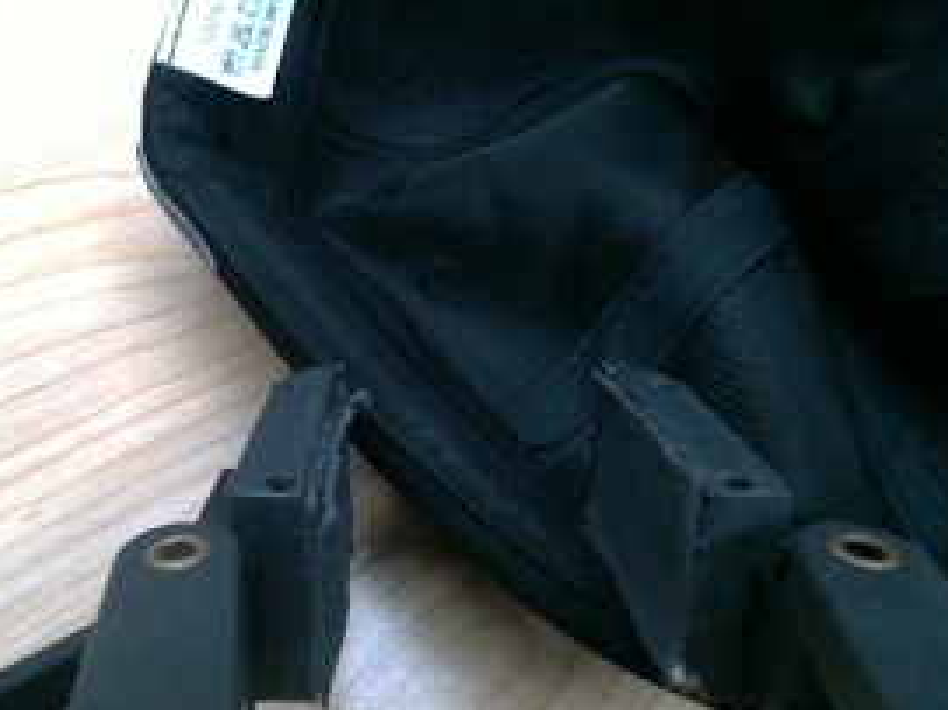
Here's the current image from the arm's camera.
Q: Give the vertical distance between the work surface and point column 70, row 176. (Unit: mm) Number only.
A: 0
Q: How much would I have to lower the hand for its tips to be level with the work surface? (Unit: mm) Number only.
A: 20
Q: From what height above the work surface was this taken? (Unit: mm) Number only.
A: 117
